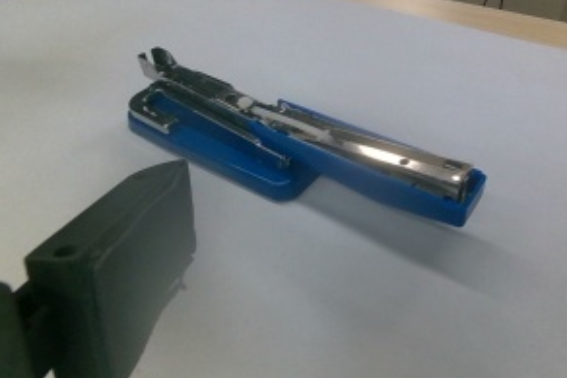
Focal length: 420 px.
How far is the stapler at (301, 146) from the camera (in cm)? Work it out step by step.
Physical span ≈ 4.7 cm
Opposite edges: (281, 200), (315, 111)
Span in the image = √((315 − 281)² + (200 − 111)²) = 95 px
Distance from the camera = focal length × physical span / span in the image = 420 × 4.7 / 95 = 20.8 cm
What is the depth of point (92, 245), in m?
0.062
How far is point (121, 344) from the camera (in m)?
0.065
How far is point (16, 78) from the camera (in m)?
0.319
